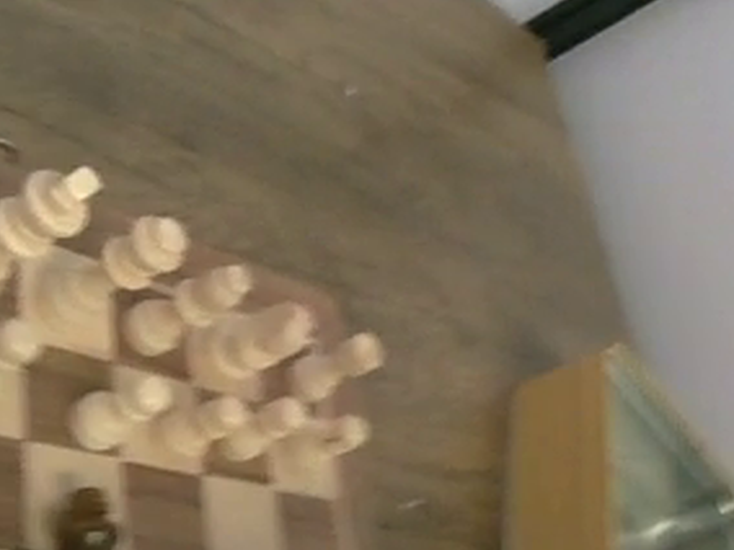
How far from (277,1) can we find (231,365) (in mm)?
259

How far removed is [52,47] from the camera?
1.226ft

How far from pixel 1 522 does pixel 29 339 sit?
0.150 ft

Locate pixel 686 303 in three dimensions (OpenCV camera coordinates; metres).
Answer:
(0.245, 0.022, 0.773)

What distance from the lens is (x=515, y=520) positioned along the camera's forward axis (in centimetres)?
48.3

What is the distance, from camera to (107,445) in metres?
0.28

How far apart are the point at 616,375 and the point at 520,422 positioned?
2.41 inches

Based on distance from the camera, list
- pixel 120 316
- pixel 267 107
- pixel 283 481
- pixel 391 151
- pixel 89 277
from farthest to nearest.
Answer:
pixel 391 151 → pixel 267 107 → pixel 283 481 → pixel 120 316 → pixel 89 277

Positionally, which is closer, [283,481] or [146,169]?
[283,481]

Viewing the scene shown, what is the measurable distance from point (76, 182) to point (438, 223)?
340mm

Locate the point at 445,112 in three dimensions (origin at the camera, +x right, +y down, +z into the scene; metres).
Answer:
(0.048, -0.098, 0.629)

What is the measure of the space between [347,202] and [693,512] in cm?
31.2

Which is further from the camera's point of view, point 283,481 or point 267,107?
point 267,107

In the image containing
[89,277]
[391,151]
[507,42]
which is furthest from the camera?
[507,42]

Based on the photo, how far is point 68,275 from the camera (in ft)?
0.93

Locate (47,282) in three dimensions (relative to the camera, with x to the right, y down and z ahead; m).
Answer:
(-0.088, 0.003, 0.284)

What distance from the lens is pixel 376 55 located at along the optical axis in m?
0.58

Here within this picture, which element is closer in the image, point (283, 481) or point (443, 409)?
point (283, 481)

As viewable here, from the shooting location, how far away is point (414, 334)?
491mm

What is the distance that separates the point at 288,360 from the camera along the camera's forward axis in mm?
359

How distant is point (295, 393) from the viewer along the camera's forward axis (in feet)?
1.17

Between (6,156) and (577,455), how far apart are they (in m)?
0.29

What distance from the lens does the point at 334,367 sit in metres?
0.35
